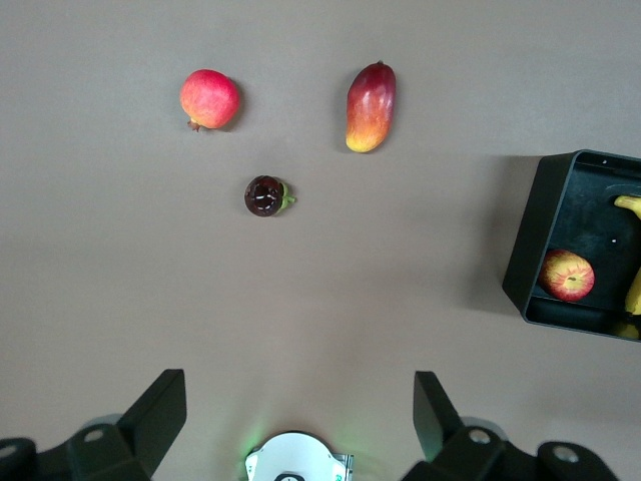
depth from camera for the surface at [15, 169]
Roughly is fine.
63 cm
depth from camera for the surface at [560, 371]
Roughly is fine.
67 cm
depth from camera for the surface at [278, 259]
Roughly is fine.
65 cm
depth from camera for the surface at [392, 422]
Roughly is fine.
71 cm
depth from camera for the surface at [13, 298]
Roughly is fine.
69 cm
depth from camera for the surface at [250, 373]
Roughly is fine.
70 cm
